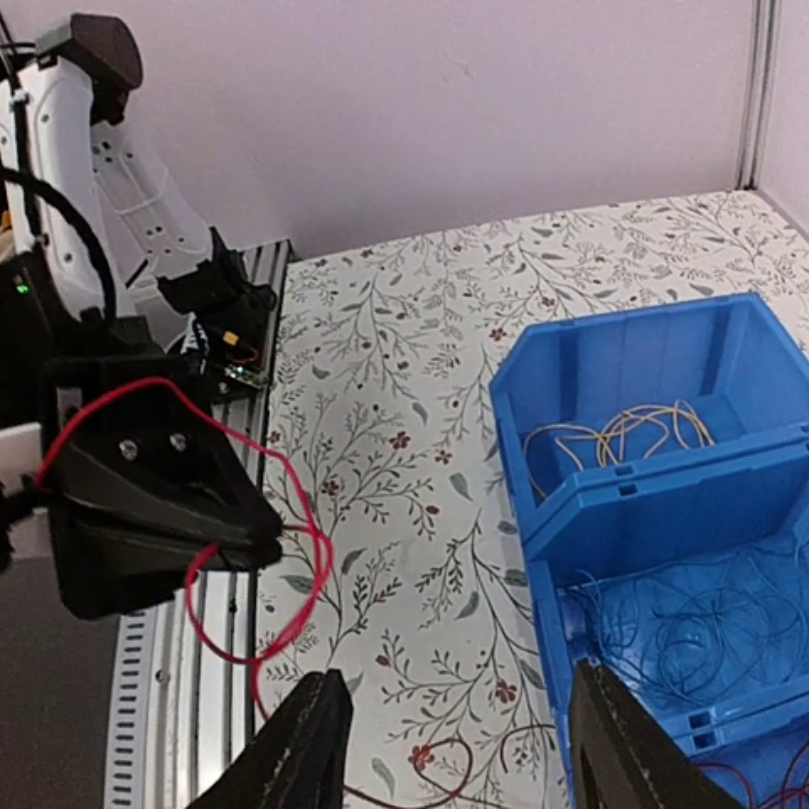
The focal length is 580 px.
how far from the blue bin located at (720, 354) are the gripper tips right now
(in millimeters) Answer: 447 mm
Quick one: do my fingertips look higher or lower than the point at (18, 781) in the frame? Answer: higher
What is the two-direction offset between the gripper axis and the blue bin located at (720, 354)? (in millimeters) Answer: 239 mm right and 73 mm down
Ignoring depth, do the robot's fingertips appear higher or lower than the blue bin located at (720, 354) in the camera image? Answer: lower
